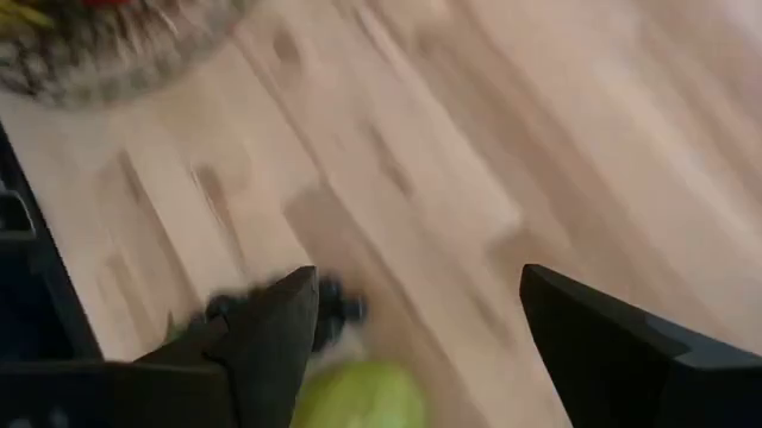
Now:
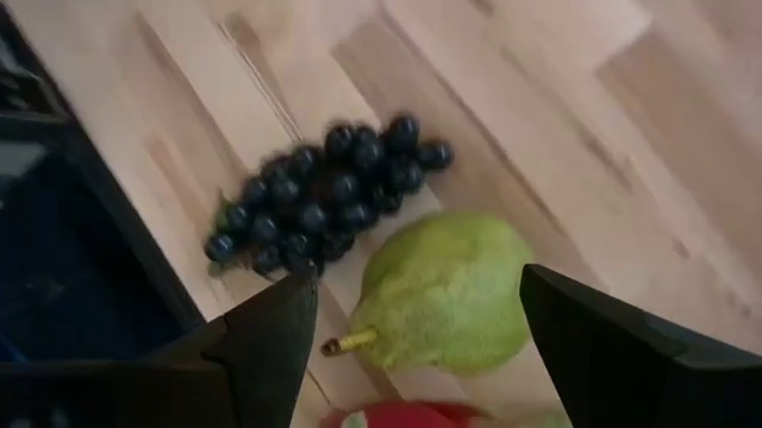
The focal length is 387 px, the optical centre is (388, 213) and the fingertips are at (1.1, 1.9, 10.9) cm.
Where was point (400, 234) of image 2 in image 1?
[317, 381]
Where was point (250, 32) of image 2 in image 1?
[217, 184]
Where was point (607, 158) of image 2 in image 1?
[493, 322]
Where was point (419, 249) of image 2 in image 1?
[328, 401]
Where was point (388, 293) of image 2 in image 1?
out of view
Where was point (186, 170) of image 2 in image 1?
[143, 292]
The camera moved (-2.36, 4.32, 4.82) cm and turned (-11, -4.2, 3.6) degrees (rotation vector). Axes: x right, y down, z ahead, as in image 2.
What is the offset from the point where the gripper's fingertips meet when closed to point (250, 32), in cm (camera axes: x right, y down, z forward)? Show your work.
In image 1: (217, 184)
Lens distortion: small
With the camera's turn undone = (217, 184) rotated by (11, 4.2, -3.6) degrees = (242, 119)
Disparity in y = 119 - 32 = 87 px
Pixels from centre = 119 - 213 = -94 px
Depth = (focal length * move down - pixels from centre * move ahead) / disparity = (387 * 4.32 - (-94) * 4.82) / 87 = (1671.84 - (-453.08)) / 87 = 2124.92 / 87 = 24.4 cm
Right of the camera: about -8.8 cm
Down from the camera: about -11.6 cm
From the fingertips = (right, down, depth) - fingertips = (-8.8, -11.6, 24.4) - (1.1, 1.9, 10.9) = (-9.9, -13.5, 13.5) cm
Would the fingertips close on that exact spot? no
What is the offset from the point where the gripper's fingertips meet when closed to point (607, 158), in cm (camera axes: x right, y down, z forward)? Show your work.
In image 1: (493, 322)
Lens distortion: small
With the camera's turn undone = (493, 322) rotated by (11, 4.2, -3.6) degrees = (524, 239)
Disparity in x = 524 - 607 = -83 px
Pixels from centre = 524 - 388 = 136 px
Depth = (focal length * move right - pixels from centre * move ahead) / disparity = (387 * (-2.36) - 136 * 4.82) / (-83) = (-913.32 - 655.52) / (-83) = -1568.84 / (-83) = 18.9 cm
Right of the camera = (x - centre x) * depth / focal length = (607 - 388) * 18.9 / 387 = 10.7 cm
Down from the camera = (y - centre y) * depth / focal length = (158 - 213) * 18.9 / 387 = -2.7 cm
From the fingertips = (right, down, depth) - fingertips = (10.7, -2.7, 18.9) - (1.1, 1.9, 10.9) = (9.6, -4.6, 8.0) cm
Would the fingertips close on that exact spot? no
